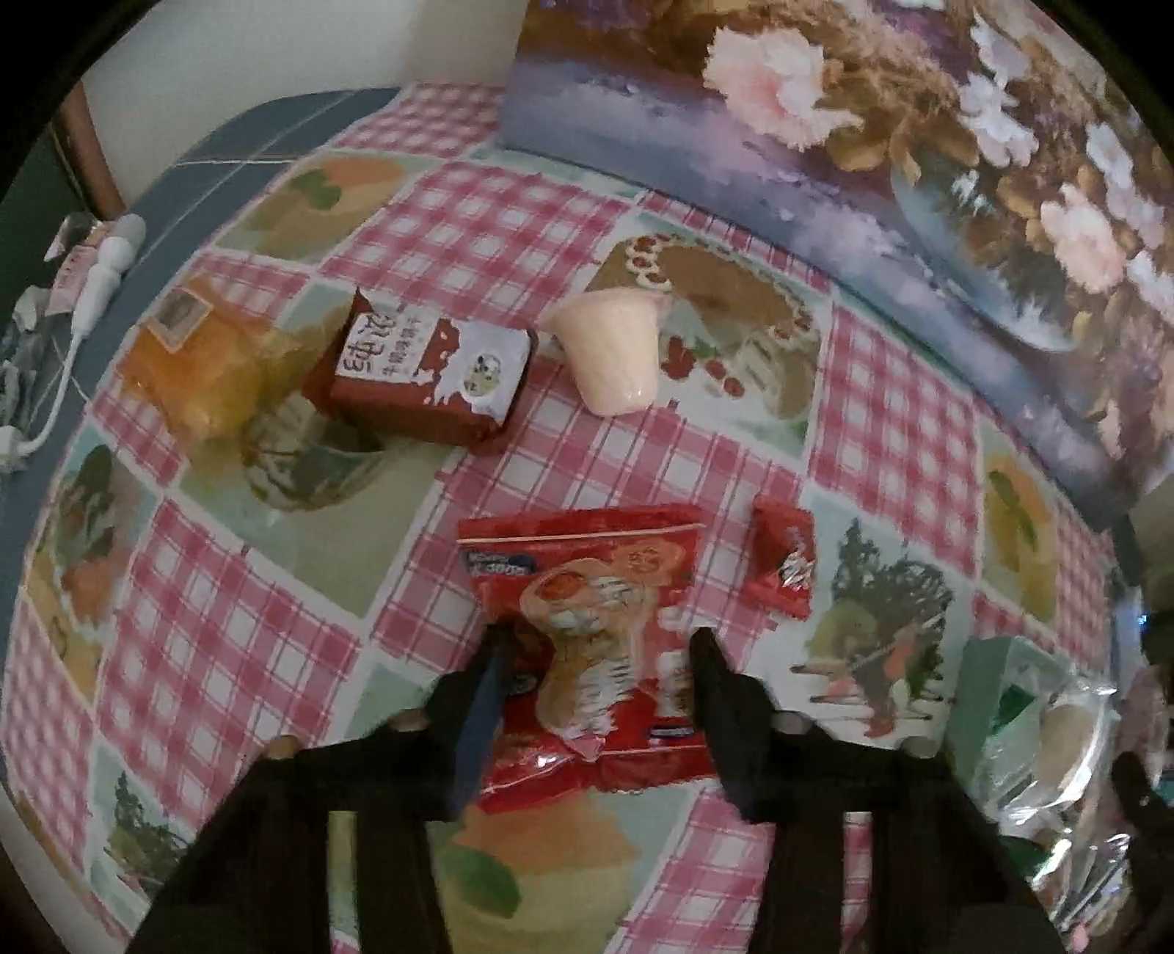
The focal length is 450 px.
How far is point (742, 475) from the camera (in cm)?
16.9
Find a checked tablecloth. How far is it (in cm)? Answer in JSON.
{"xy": [220, 631], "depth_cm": 12.2}
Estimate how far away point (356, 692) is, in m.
0.127
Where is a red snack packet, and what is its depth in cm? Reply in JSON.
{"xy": [587, 624], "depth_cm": 11.0}
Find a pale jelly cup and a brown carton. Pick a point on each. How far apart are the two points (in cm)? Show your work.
Pale jelly cup: at (613, 348), depth: about 14.3 cm
Brown carton: at (425, 381), depth: about 13.5 cm
Gap in the image plane: about 6.2 cm
Depth gap = 14.3 - 13.5 = 0.8 cm
Distance = sqrt(gap in the image plane^2 + depth gap^2) = sqrt(6.2^2 + 0.8^2) = 6.3 cm
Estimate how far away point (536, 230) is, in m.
0.194
